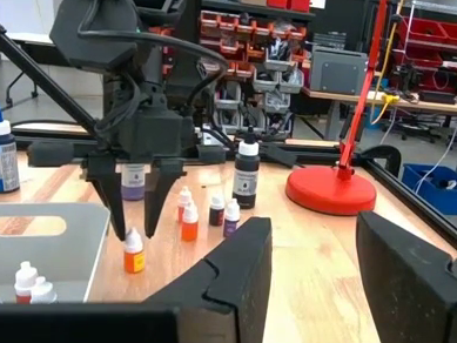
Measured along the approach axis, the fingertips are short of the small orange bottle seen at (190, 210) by 30.1 centimetres.
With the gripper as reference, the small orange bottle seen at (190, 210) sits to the left.
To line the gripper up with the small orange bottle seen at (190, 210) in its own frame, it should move 11.3 centimetres left and 15.4 centimetres down.
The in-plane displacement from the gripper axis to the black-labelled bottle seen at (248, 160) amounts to 5.2 centimetres left and 12.6 centimetres down.
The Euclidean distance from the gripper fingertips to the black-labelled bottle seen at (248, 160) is 42.0 centimetres.
